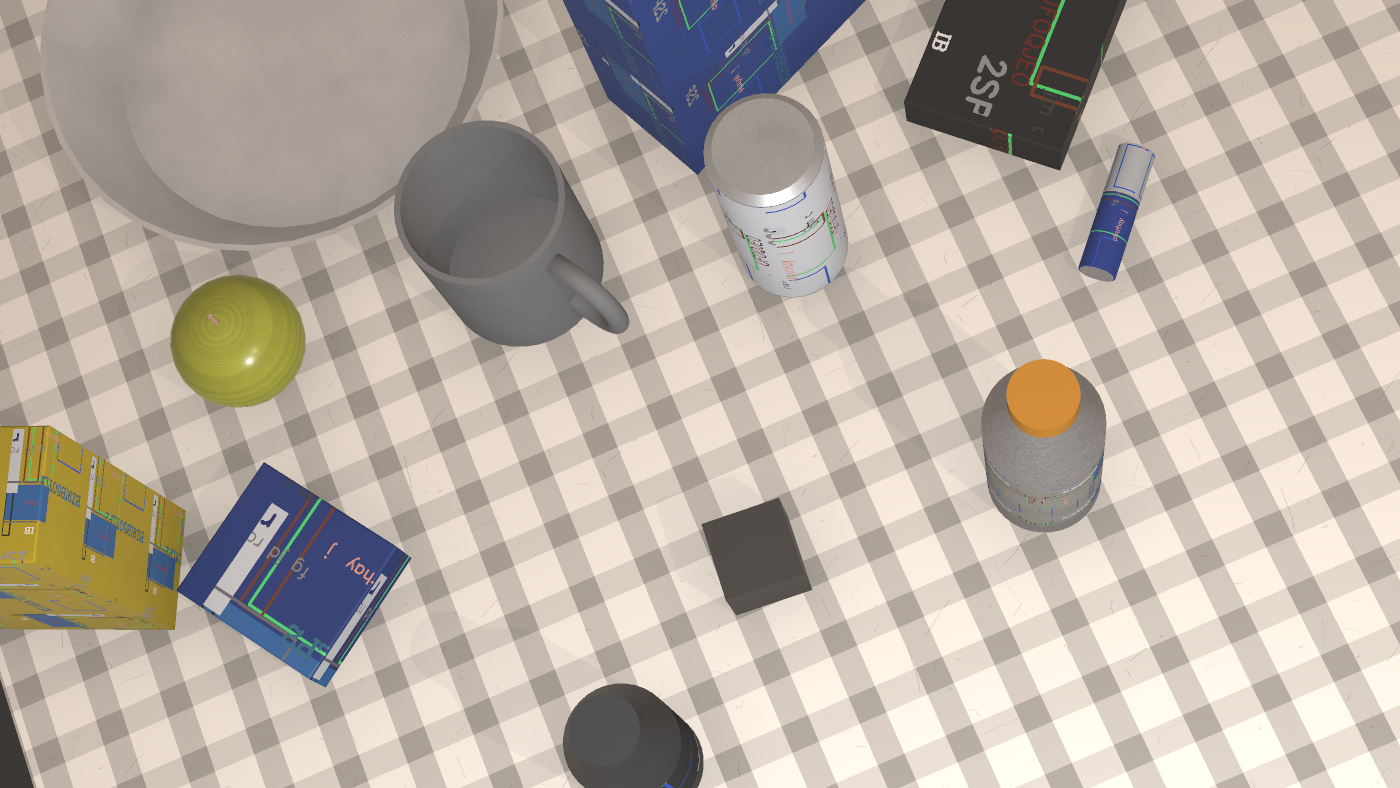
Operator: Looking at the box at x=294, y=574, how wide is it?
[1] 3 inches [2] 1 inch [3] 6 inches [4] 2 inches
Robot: [1]
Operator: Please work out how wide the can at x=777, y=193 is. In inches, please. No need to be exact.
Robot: 2 inches
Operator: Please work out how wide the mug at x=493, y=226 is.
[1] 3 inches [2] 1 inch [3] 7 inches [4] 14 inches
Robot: [1]
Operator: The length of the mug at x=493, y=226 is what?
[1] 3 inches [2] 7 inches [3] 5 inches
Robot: [3]
